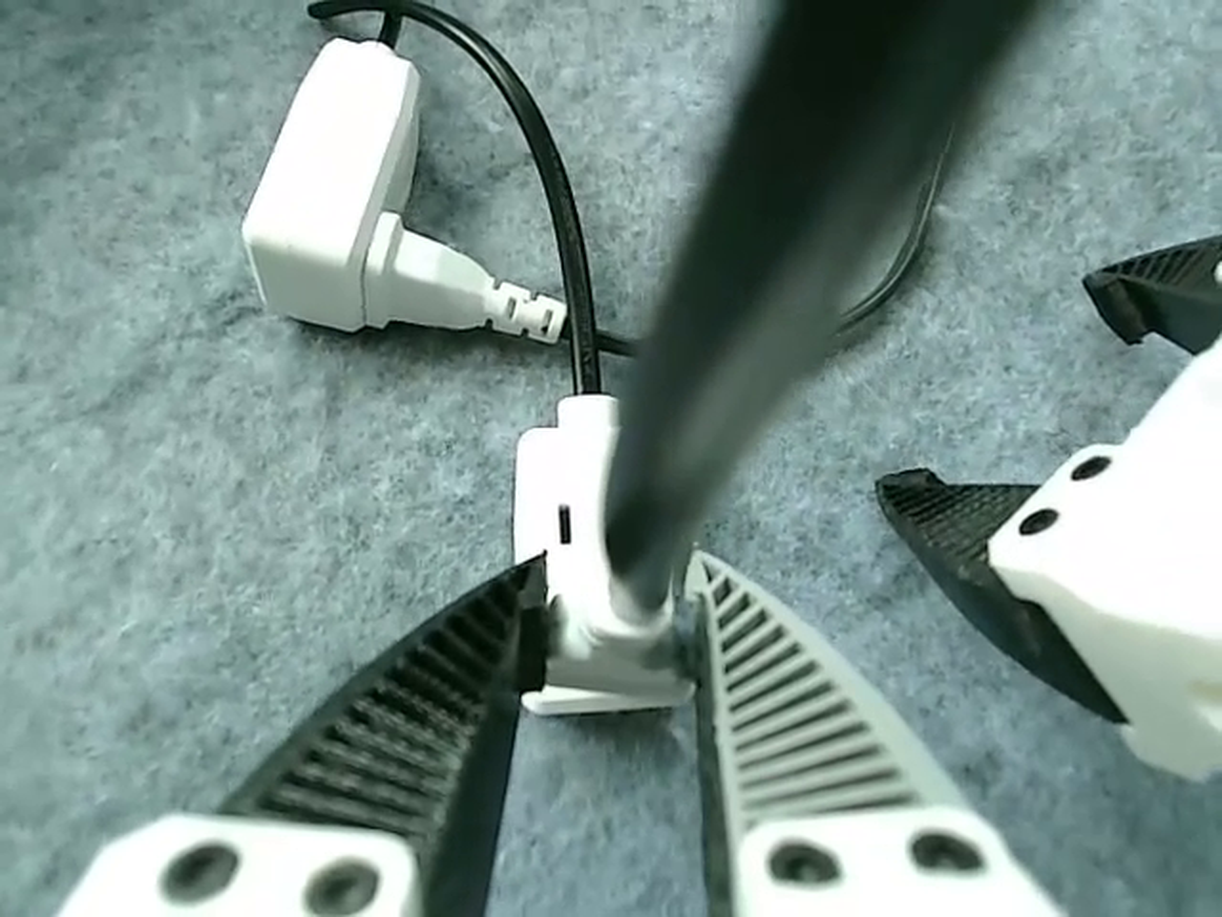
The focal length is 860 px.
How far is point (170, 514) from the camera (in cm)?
16.0
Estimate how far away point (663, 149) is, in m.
0.19
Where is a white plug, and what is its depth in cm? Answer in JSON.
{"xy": [613, 654], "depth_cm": 12.6}
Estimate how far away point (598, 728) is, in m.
0.16
